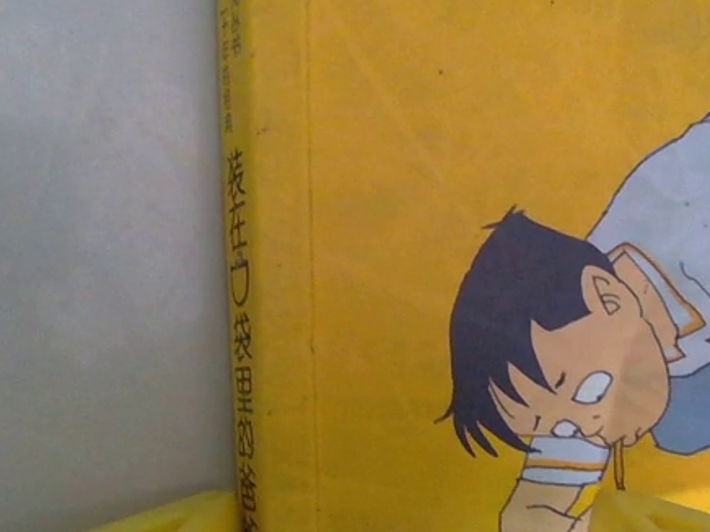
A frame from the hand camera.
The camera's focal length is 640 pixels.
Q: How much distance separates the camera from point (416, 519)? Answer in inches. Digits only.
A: 3.6
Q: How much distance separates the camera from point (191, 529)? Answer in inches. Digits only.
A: 3.1
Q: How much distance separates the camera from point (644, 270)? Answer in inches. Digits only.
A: 3.8
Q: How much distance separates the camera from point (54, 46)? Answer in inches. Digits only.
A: 3.1
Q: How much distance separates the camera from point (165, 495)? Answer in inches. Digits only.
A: 3.5
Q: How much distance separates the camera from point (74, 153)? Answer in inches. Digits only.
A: 3.2
